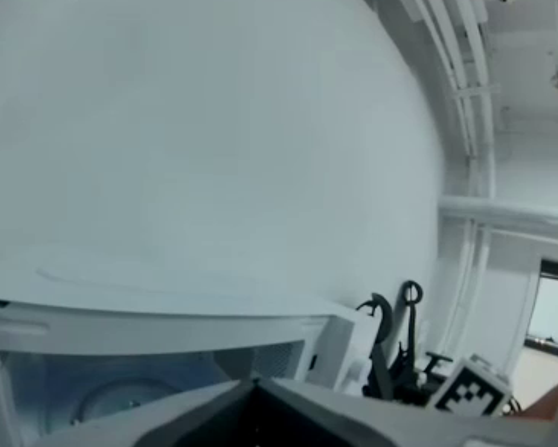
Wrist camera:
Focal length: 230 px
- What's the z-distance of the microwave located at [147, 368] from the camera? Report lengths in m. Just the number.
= 0.31
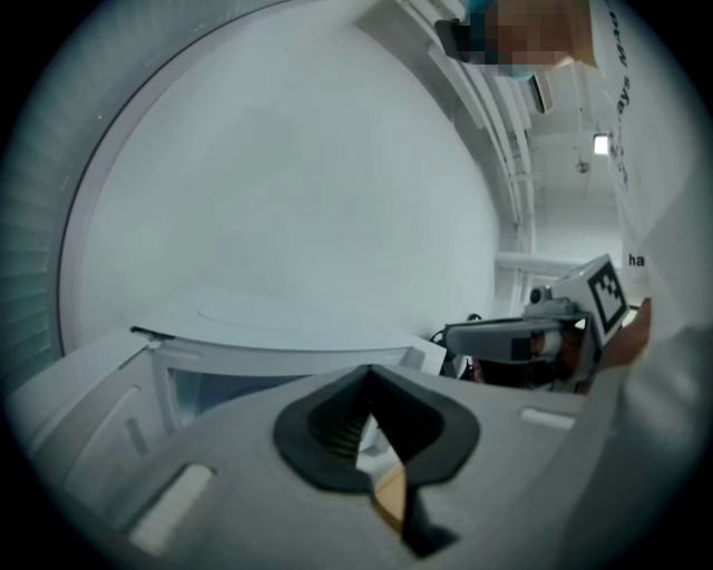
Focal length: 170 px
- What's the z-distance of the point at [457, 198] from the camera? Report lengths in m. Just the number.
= 1.09
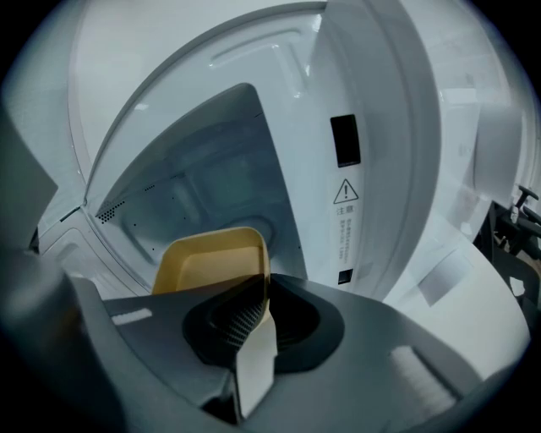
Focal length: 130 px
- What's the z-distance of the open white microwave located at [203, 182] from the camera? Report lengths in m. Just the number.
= 0.32
